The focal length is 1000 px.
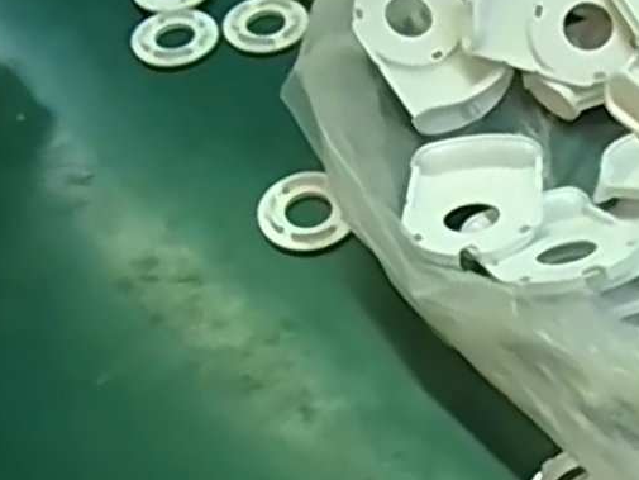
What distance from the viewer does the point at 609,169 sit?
16.12 inches

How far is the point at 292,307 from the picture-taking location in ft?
1.385

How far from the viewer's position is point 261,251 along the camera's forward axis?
1.454 feet

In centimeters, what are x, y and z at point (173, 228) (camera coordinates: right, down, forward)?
(-6.5, -0.5, 45.7)

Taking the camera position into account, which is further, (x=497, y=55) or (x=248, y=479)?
(x=497, y=55)

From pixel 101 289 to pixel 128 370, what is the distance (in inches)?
1.70

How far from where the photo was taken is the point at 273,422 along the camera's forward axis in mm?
389

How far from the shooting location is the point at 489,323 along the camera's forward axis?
1.157ft

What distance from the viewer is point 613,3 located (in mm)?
456

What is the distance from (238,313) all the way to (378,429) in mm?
82

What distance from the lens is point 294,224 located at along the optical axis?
451 millimetres

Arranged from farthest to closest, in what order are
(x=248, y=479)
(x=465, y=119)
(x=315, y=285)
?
(x=465, y=119)
(x=315, y=285)
(x=248, y=479)

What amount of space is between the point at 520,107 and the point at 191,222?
170mm

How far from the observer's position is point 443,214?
16.25 inches

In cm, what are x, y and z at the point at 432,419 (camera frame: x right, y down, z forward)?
(4.4, 6.9, 38.4)

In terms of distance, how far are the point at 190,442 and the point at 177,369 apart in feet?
0.109

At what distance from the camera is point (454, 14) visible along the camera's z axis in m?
0.485

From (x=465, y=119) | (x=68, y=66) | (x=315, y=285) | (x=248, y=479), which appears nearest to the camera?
(x=248, y=479)

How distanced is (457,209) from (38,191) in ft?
0.656

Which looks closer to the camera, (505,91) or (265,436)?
(265,436)

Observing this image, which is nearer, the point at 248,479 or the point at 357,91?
the point at 248,479

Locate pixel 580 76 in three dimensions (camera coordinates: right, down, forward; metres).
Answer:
(0.123, -0.077, 0.460)

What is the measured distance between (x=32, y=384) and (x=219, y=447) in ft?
0.265
